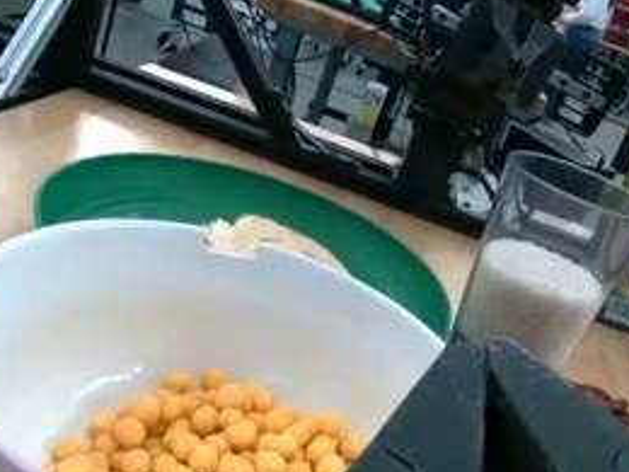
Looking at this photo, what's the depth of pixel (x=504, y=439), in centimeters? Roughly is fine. Approx. 8 cm
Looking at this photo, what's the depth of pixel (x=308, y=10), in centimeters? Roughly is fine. Approx. 257 cm
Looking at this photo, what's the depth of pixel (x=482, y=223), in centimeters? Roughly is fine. Approx. 77 cm
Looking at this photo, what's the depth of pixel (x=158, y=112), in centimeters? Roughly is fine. Approx. 82 cm
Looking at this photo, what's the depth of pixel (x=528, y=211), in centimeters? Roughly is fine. Approx. 41 cm
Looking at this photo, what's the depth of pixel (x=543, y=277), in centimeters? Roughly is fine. Approx. 41 cm
